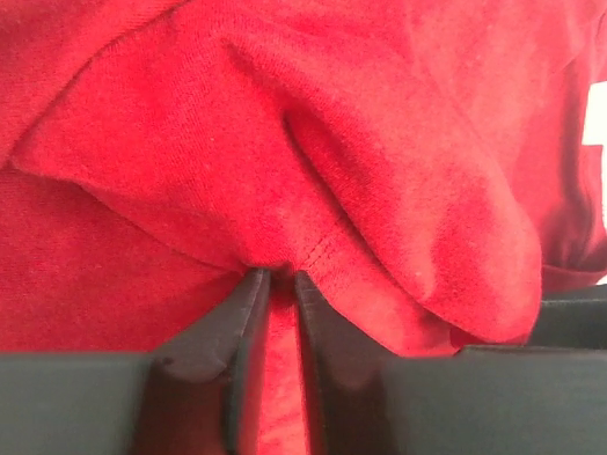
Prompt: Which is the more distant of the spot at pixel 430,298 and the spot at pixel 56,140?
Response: The spot at pixel 430,298.

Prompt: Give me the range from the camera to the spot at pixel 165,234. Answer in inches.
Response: 4.8 inches.

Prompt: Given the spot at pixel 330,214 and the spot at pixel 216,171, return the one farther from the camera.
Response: The spot at pixel 330,214.

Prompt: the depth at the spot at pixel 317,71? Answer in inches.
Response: 4.4 inches.

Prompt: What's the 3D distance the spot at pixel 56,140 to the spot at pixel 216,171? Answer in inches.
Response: 1.5 inches.

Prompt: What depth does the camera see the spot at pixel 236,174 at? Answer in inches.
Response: 4.6 inches.

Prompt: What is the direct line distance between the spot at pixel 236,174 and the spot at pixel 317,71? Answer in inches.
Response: 1.3 inches.

